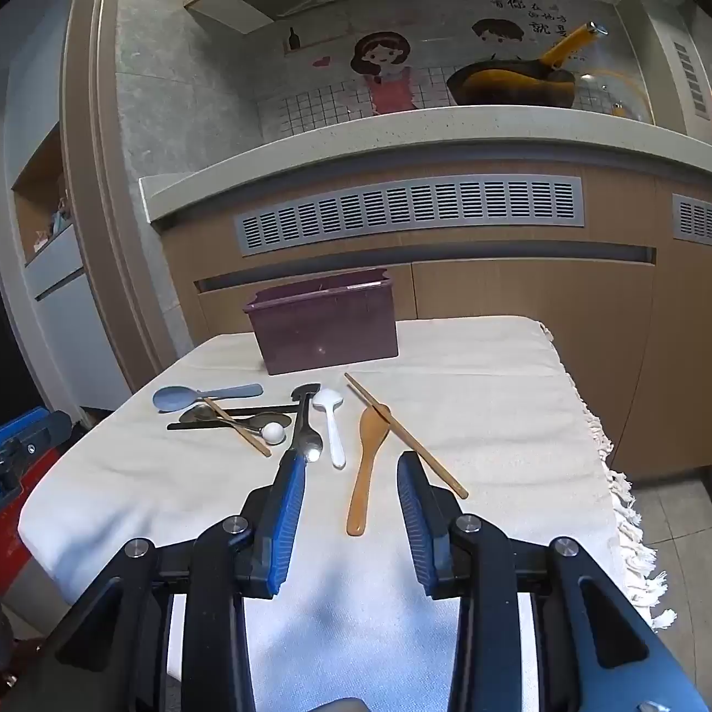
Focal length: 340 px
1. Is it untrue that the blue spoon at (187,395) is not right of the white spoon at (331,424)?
no
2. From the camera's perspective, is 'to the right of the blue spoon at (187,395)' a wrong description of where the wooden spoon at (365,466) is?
no
